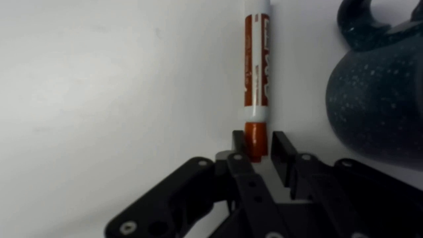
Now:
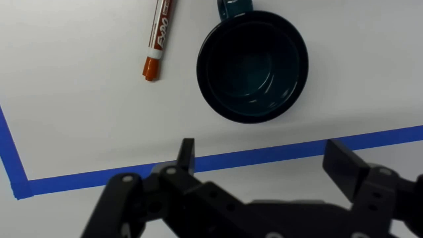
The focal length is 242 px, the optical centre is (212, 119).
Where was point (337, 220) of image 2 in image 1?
on the gripper
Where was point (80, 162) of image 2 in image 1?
out of view
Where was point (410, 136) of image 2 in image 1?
out of view
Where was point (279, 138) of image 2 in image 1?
out of view
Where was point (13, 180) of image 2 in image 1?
out of view
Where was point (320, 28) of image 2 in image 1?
out of view
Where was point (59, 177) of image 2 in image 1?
out of view
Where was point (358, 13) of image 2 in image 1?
out of view
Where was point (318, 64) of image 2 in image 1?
out of view
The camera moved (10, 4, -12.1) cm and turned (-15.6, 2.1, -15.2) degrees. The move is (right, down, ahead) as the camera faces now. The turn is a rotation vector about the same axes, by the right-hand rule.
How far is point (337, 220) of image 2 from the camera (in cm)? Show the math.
In image 1: it moves with the camera, so can't triangulate
Depth ≈ 8.6 cm
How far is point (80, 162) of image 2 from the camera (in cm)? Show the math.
In image 1: out of view, so can't triangulate
Depth ≈ 33.6 cm
